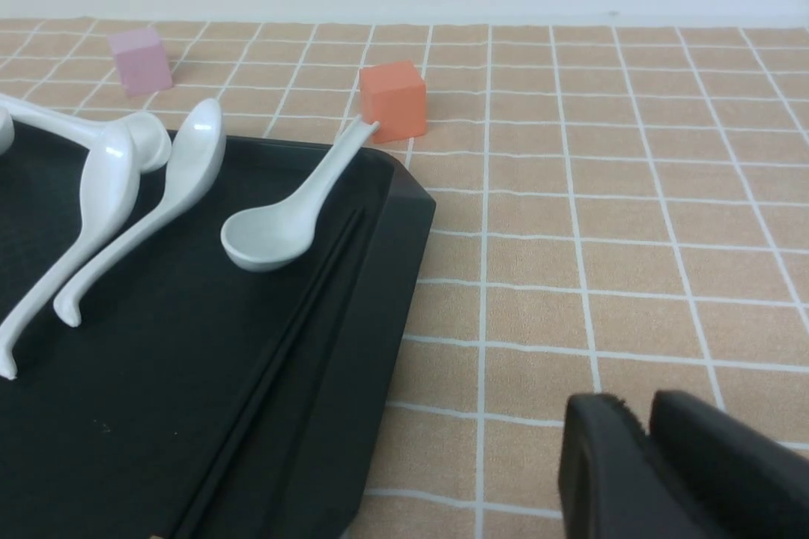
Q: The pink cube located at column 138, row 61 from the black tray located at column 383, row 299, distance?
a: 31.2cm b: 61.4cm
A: a
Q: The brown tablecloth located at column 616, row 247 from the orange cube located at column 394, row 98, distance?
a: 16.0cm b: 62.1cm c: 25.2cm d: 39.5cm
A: a
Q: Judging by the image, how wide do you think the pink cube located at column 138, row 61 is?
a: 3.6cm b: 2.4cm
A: a
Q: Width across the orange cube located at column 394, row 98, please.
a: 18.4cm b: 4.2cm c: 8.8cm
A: b
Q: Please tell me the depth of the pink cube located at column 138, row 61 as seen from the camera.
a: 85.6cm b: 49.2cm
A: b
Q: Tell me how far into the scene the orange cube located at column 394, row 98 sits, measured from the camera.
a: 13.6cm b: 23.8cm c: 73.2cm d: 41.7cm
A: d
